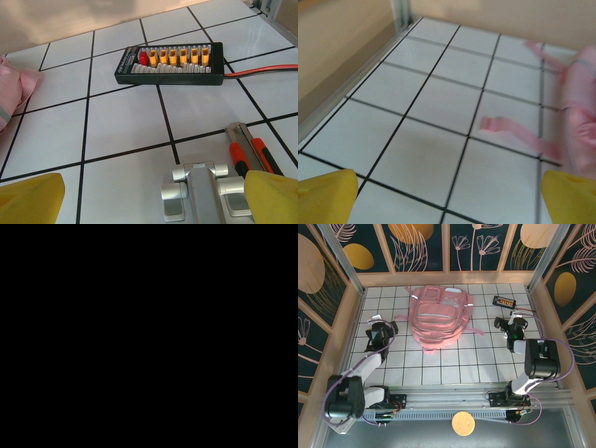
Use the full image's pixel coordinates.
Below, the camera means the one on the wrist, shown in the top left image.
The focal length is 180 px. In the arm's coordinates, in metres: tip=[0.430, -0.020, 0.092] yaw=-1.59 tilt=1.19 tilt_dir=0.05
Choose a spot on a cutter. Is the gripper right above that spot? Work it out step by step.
Cutter: at (249, 152)
Going straight down, the gripper lands at: (167, 213)
Offset right in the picture ~ 0.076 m
Offset up in the picture ~ 0.045 m
Picture right, in the arm's axes = (cos(yaw), sin(yaw)) = (cos(-1.59), sin(-1.59)) = (-0.019, -1.000)
Picture up, in the arm's axes = (-sin(yaw), cos(yaw)) = (1.000, -0.019)
Move = offset right * picture right + offset up * picture up = 0.076 * (-0.019, -1.000) + 0.045 * (1.000, -0.019) = (0.044, -0.077) m
Goal = tip + move = (0.430, -0.020) + (0.044, -0.077) = (0.474, -0.097) m
Distance to move = sqrt(0.044**2 + (-0.077)**2) = 0.089 m
Lined up (within 0.02 m)? 0.089 >= 0.02, so no
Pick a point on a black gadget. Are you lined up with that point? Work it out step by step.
Black gadget: at (169, 62)
Going straight down, the gripper lands at: (167, 213)
Offset right in the picture ~ 0.018 m
Offset up in the picture ~ 0.181 m
Picture right, in the arm's axes = (cos(yaw), sin(yaw)) = (cos(-1.59), sin(-1.59)) = (-0.019, -1.000)
Picture up, in the arm's axes = (-sin(yaw), cos(yaw)) = (1.000, -0.019)
Move = offset right * picture right + offset up * picture up = 0.018 * (-0.019, -1.000) + 0.181 * (1.000, -0.019) = (0.181, -0.021) m
Goal = tip + move = (0.430, -0.020) + (0.181, -0.021) = (0.611, -0.041) m
Distance to move = sqrt(0.181**2 + (-0.021)**2) = 0.182 m
Lined up (within 0.02 m)? 0.182 >= 0.02, so no
